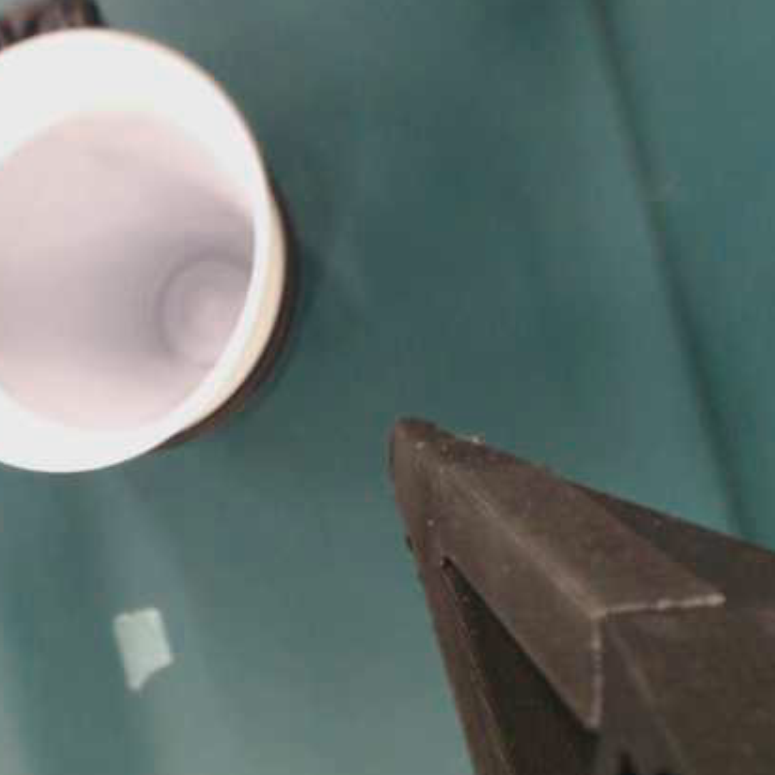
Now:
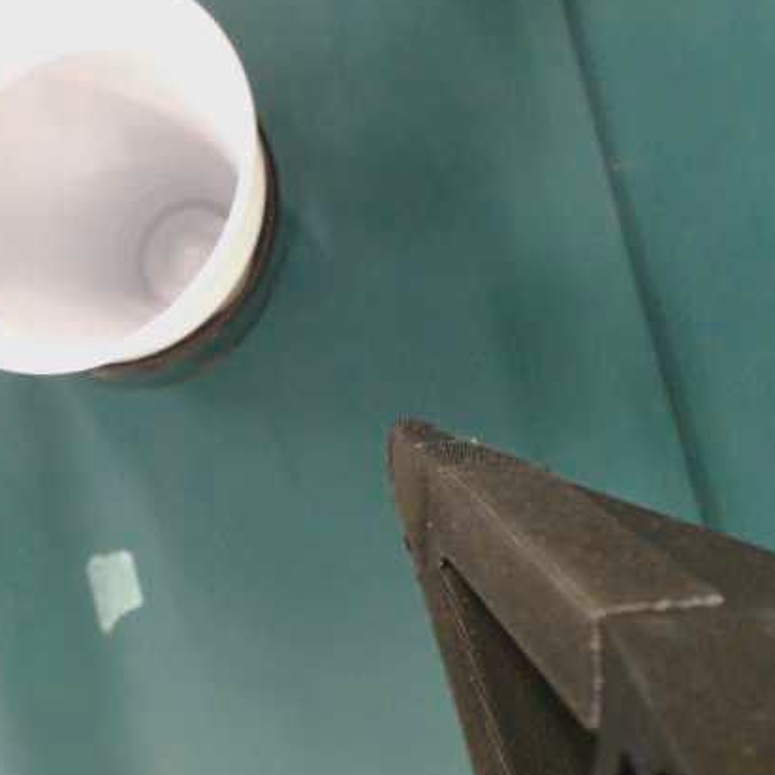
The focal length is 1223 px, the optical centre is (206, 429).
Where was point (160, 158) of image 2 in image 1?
[177, 211]
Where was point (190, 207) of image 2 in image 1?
[205, 260]
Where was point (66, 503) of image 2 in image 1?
[92, 562]
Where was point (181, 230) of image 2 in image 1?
[201, 279]
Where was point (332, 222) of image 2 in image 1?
[358, 264]
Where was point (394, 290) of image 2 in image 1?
[425, 333]
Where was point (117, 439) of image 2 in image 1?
[142, 495]
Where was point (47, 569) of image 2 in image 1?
[76, 630]
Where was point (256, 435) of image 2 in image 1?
[286, 488]
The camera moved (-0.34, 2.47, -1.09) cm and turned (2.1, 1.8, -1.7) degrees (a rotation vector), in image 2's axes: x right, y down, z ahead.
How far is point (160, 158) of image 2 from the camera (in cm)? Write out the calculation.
In image 1: (177, 211)
Lens distortion: small
With the camera's turn undone = (177, 211) rotated by (-2.1, -1.8, 1.7) degrees = (145, 255)
Shift in y = 255 - 158 = 97 px
Pixels from centre = 255 - 429 = -174 px
Depth = (focal length * move down - pixels from centre * move ahead) / shift = (1223 * 2.47 - (-174) * (-1.09)) / 97 = (3020.81 - 189.66) / 97 = 2831.15 / 97 = 29.2 cm
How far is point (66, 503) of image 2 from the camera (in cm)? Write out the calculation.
In image 1: (92, 562)
Lens distortion: small
With the camera's turn undone = (92, 562) rotated by (-2.1, -1.8, 1.7) degrees = (48, 604)
Shift in y = 604 - 503 = 101 px
Pixels from centre = 604 - 429 = 175 px
Depth = (focal length * move down - pixels from centre * move ahead) / shift = (1223 * 2.47 - 175 * (-1.09)) / 101 = (3020.81 - (-190.75)) / 101 = 3211.56 / 101 = 31.8 cm
